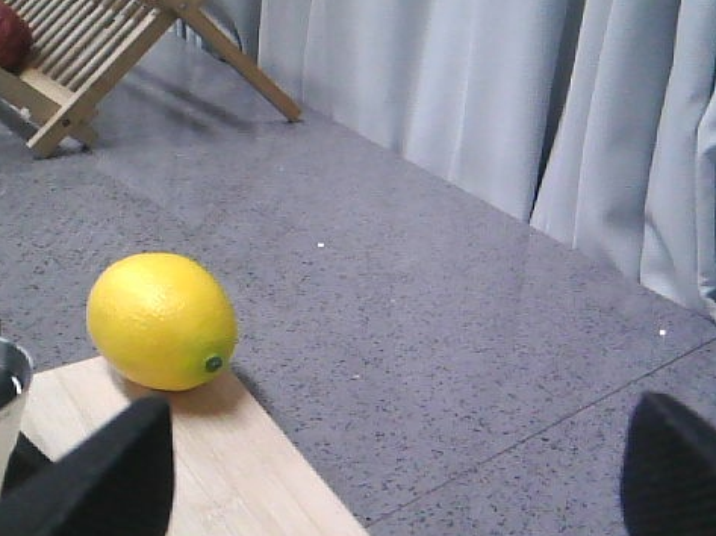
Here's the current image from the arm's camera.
1. The yellow lemon at (159,312): how wide in cm? Round it.
7
